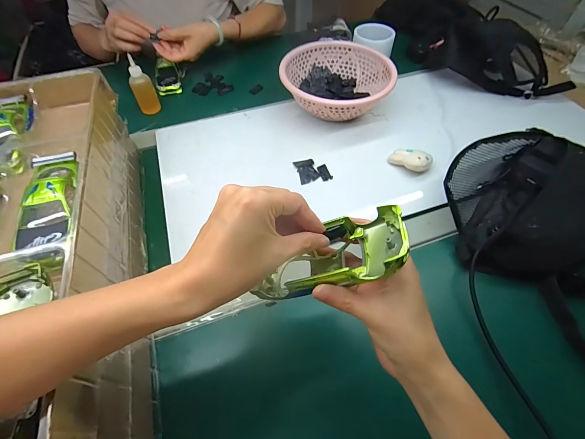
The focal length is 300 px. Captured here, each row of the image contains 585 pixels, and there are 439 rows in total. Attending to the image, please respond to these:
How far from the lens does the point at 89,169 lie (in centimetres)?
30.6

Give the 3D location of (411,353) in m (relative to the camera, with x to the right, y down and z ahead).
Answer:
(0.083, 0.094, 0.214)

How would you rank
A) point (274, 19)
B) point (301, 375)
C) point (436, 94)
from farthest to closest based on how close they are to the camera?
1. point (274, 19)
2. point (436, 94)
3. point (301, 375)

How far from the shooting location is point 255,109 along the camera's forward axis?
22.78 inches

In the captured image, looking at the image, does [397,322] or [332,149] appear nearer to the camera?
[397,322]

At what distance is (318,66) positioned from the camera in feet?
1.999

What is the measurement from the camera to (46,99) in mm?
415

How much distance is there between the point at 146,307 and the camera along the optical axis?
0.177m

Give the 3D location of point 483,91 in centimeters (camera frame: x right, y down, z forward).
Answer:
(39.1, -26.3, 60.7)

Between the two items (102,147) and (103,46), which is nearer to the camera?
(102,147)

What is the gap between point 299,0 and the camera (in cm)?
165.6

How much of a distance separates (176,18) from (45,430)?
30.82 inches

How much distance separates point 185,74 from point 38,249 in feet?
1.730

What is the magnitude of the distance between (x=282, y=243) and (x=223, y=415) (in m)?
0.252

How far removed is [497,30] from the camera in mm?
546

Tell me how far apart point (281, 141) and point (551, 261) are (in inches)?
16.34

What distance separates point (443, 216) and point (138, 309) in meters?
0.405

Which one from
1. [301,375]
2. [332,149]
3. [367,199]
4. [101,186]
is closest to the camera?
[101,186]

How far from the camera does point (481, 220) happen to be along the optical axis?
433mm

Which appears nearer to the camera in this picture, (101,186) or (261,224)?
(261,224)

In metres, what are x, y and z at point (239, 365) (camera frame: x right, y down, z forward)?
(-0.064, 0.176, 0.368)

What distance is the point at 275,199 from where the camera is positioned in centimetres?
20.3

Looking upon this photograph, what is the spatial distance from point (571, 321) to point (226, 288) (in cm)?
38.8
